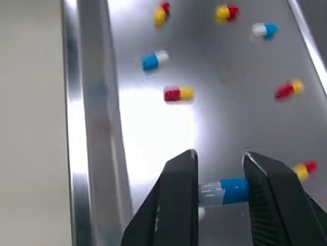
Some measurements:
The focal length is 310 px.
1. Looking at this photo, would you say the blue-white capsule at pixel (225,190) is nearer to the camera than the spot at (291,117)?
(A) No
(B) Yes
(B)
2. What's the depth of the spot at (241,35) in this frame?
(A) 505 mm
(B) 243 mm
(B)
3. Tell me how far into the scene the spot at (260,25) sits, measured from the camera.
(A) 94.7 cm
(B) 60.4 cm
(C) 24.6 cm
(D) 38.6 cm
(C)
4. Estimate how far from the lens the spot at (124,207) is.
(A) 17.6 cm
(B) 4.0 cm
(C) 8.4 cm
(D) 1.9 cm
(A)
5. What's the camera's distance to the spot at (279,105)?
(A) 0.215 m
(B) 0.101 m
(A)
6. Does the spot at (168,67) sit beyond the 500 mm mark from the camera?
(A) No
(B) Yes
(A)
